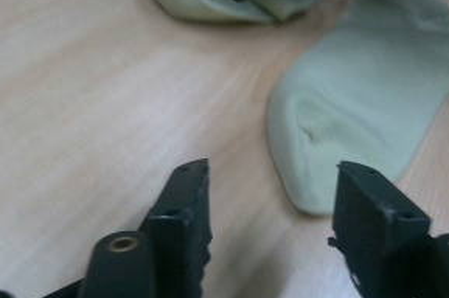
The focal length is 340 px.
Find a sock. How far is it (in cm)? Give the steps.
Location: (358, 95)
Endpoints: (310, 49), (416, 148)
Apparent size = √((416 − 310)² + (148 − 49)²) = 145 px
True size ≈ 7.6 cm
Distance = focal length × true size / apparent size = 340 × 7.6 / 145 = 17.8 cm
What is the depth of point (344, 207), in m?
0.096
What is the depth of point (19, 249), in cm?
10.9
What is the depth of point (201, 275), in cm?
8.3
